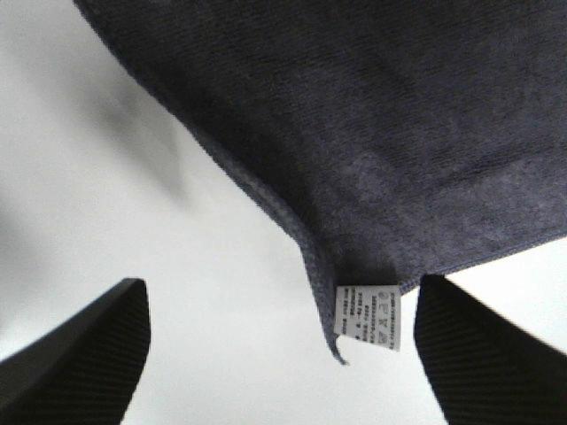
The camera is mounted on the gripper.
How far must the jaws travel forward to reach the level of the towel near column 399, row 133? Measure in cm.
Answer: roughly 4.8cm
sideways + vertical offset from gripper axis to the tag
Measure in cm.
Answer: right 3.5cm; down 3.5cm
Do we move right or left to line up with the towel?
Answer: right
